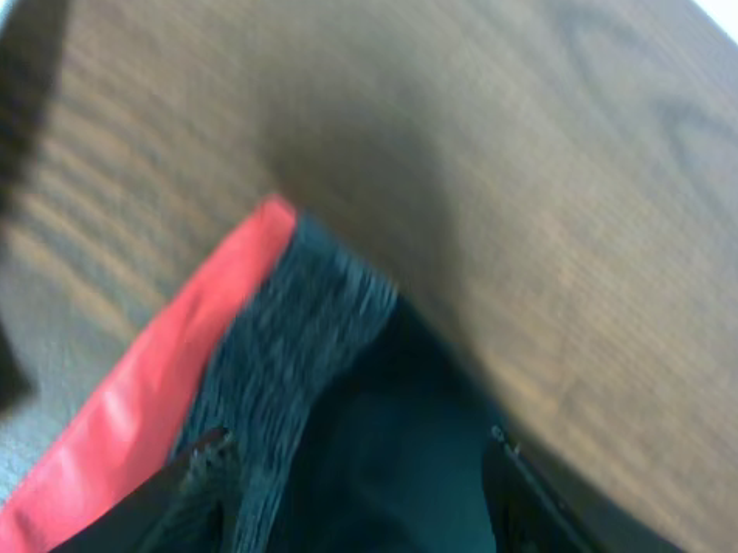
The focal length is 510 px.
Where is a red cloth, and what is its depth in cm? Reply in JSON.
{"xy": [109, 451], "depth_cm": 15.0}
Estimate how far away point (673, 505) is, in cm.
22.9
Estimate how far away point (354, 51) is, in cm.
21.5
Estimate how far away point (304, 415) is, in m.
0.174
